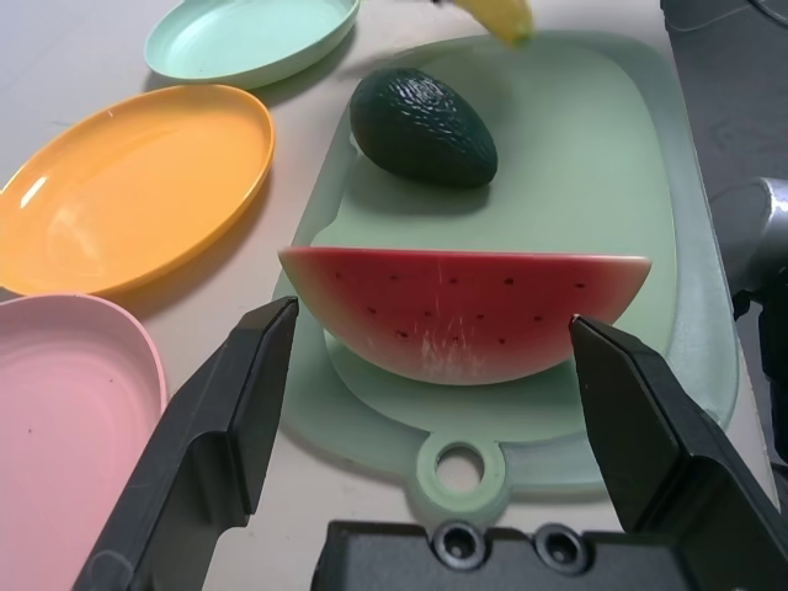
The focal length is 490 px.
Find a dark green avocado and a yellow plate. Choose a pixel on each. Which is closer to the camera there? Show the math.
Dark green avocado: at (414, 126), depth ≈ 26.3 cm
Yellow plate: at (143, 184), depth ≈ 34.9 cm
Depths: 26.3 < 34.9
Closer to the camera: dark green avocado
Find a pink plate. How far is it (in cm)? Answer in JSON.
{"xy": [83, 394], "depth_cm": 24.9}
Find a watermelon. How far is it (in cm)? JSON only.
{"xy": [438, 317], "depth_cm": 18.2}
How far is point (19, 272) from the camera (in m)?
0.301
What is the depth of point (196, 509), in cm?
7.7
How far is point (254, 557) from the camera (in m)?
0.191
